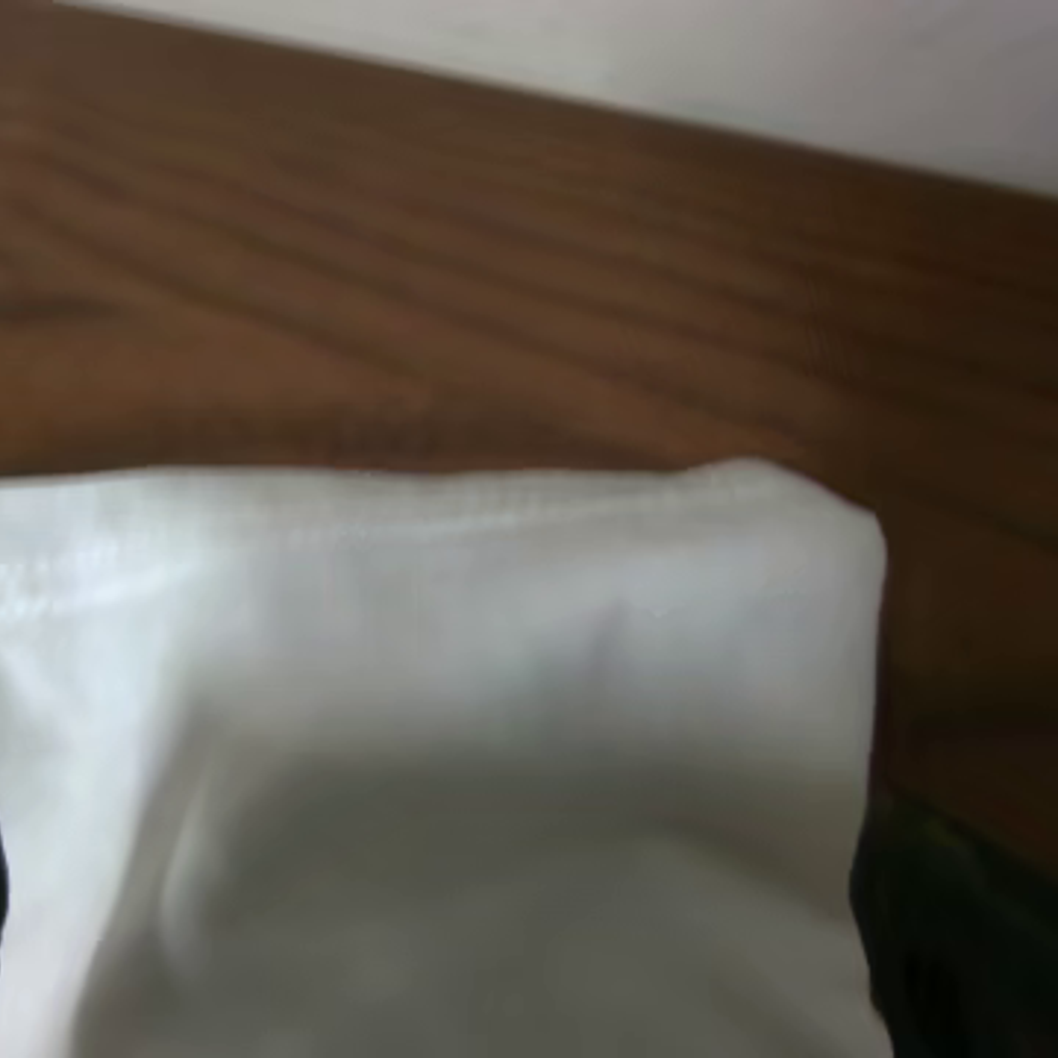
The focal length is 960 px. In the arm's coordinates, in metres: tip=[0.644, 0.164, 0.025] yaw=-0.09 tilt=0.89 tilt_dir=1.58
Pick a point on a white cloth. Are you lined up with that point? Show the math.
White cloth: at (407, 736)
Going straight down, the gripper lands at: (448, 901)
Offset right in the image ≈ -0.006 m
Offset up in the image ≈ 0.021 m
Image right, in the arm's axes = (cos(yaw), sin(yaw)) = (cos(-0.09), sin(-0.09)) = (0.996, -0.090)
Image up, in the arm's axes = (-sin(yaw), cos(yaw)) = (0.090, 0.996)
Move = offset right · image right + offset up · image up = -0.006 · (0.996, -0.090) + 0.021 · (0.090, 0.996) = (-0.004, 0.021) m
Goal = tip + move = (0.644, 0.164) + (-0.004, 0.021) = (0.640, 0.185) m
Length of the move = √((-0.004)² + 0.021²) = 0.021 m
Lined up (within 0.02 m)? 0.021 ≥ 0.02, so no
